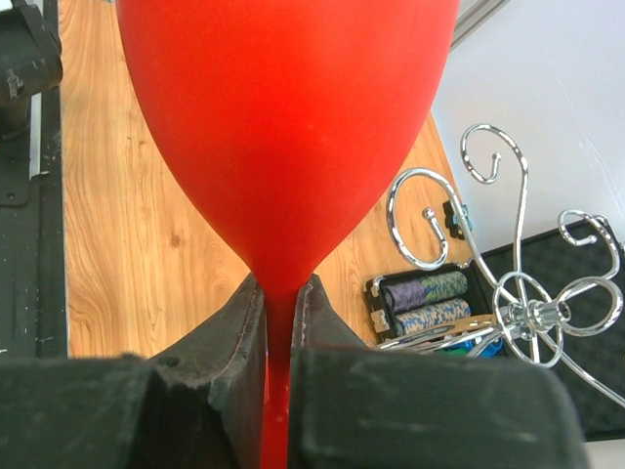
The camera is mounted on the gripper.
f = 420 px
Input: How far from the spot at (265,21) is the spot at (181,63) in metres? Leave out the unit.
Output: 0.018
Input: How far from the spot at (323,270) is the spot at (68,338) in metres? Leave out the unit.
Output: 0.324
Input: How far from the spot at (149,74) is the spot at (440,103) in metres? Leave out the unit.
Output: 0.917
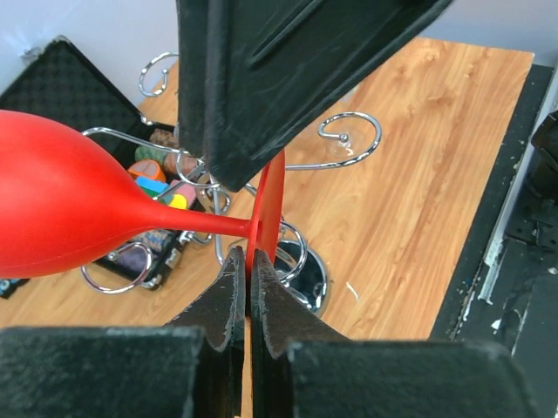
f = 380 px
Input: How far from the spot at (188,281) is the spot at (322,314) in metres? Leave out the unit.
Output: 0.216
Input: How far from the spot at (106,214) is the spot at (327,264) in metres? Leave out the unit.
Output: 0.453
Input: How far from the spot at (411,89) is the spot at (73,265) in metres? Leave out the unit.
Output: 0.698
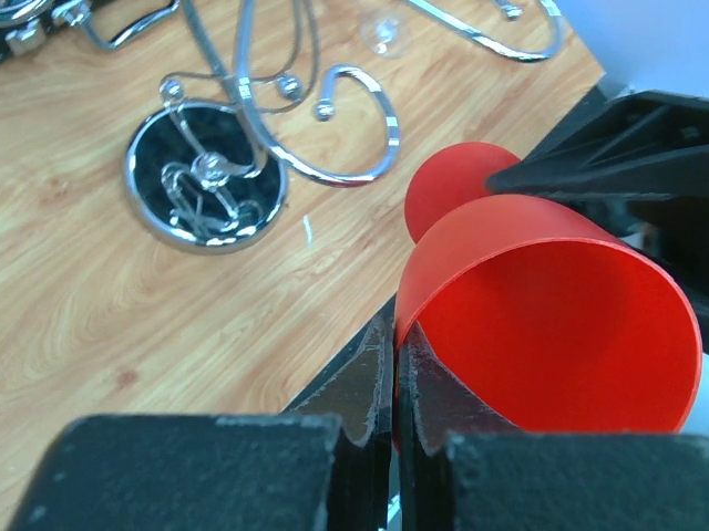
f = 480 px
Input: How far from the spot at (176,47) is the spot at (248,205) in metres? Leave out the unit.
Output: 0.177
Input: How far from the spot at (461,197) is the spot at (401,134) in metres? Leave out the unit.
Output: 0.330
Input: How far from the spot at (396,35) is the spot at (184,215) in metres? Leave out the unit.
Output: 0.342
